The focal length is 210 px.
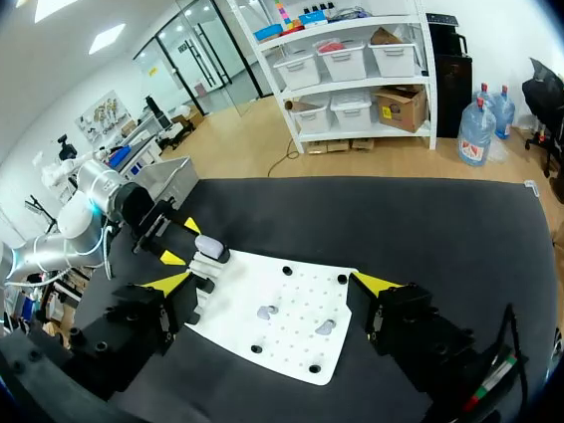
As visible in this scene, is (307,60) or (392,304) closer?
(392,304)

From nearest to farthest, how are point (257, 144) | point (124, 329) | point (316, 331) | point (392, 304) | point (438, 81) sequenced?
point (124, 329)
point (392, 304)
point (316, 331)
point (438, 81)
point (257, 144)

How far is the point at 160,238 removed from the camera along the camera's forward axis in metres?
0.48

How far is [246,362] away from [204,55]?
14.000ft

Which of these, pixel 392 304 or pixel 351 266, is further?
pixel 351 266

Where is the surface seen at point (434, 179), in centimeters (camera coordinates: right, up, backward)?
(27.1, 5.3, -29.8)

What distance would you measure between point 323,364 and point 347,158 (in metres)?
1.57

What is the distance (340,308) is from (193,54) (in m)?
4.36

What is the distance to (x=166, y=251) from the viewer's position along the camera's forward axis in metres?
0.32

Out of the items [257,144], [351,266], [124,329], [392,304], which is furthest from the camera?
[257,144]

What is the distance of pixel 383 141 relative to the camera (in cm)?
153.3

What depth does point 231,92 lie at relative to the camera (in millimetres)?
3324

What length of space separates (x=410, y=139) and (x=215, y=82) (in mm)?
3555

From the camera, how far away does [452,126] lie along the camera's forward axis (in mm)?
1165

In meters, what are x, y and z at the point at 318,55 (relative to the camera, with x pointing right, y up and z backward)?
(0.233, 0.973, -1.037)

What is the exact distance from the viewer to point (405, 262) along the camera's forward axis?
0.24 meters

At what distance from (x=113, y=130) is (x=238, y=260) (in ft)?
14.90

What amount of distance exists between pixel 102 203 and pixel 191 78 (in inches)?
168.66

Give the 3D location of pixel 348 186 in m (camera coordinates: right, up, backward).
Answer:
(0.120, 0.044, -0.367)

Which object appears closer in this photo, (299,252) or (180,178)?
(299,252)

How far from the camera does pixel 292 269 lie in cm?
29.8

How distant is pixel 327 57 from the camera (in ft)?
3.40

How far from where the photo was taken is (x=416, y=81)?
953mm
